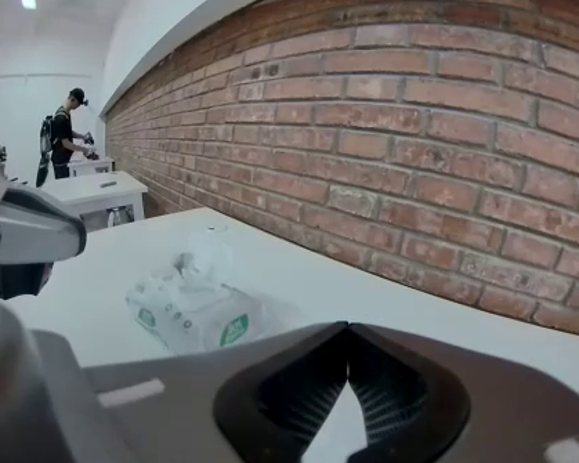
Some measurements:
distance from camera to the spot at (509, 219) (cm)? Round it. 21
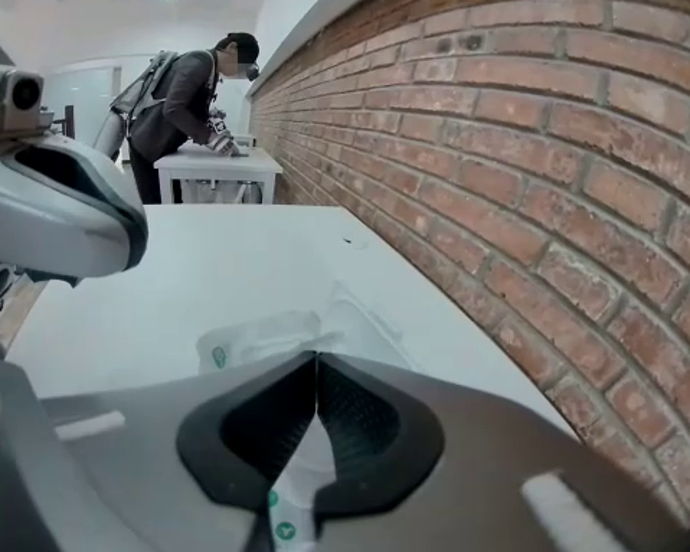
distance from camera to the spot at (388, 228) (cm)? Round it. 49
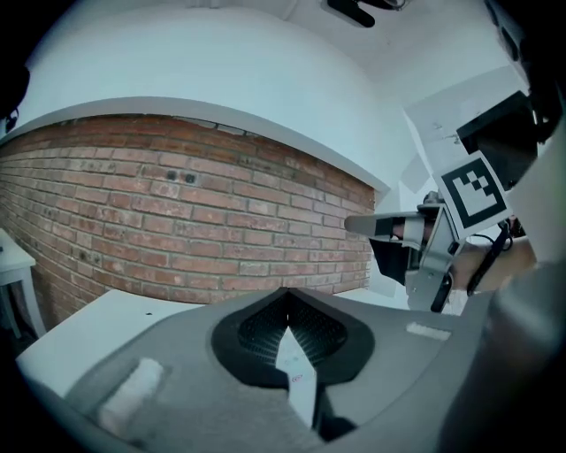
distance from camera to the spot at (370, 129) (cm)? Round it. 63
